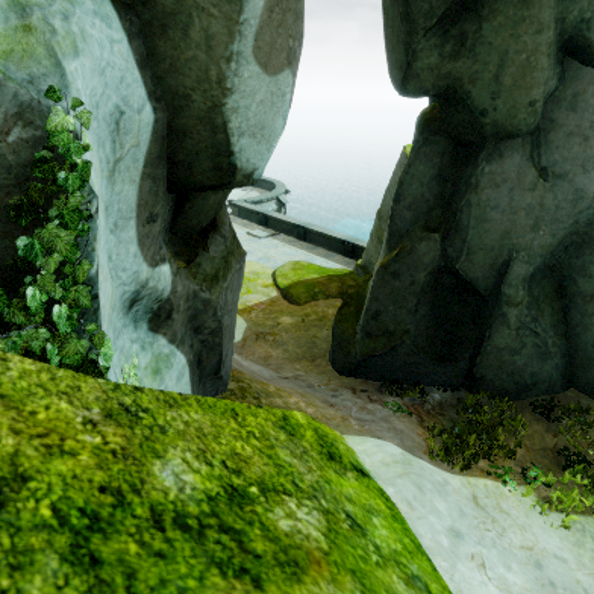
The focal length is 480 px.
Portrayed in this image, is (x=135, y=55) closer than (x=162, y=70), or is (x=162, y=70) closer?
(x=135, y=55)

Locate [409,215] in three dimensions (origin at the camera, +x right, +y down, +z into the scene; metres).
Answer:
(2.65, -1.91, 10.92)

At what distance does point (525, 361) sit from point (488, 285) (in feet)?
6.55

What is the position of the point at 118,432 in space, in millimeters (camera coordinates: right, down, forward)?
(-284, 216, 839)

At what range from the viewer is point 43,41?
3.20 meters

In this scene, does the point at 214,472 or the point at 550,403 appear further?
the point at 550,403

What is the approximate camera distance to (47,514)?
0.65 m

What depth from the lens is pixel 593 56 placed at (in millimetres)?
8223

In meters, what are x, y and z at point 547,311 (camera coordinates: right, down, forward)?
(5.69, 0.30, 10.54)

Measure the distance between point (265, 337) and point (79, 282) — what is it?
11294 millimetres

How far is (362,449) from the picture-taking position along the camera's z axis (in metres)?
8.67

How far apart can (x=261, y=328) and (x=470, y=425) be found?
282 inches

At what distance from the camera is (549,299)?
10548mm

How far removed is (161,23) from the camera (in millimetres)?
4183

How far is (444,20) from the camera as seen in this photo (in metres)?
8.25

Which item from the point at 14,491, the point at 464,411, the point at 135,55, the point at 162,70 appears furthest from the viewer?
the point at 464,411

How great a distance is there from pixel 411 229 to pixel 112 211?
7.88 metres

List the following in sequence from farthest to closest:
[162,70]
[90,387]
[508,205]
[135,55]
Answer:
[508,205]
[162,70]
[135,55]
[90,387]

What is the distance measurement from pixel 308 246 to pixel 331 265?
3198mm

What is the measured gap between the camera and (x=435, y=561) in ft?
23.3

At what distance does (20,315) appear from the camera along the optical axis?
3.35m

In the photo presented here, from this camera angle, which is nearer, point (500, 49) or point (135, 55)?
point (135, 55)

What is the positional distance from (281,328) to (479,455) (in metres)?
7.41
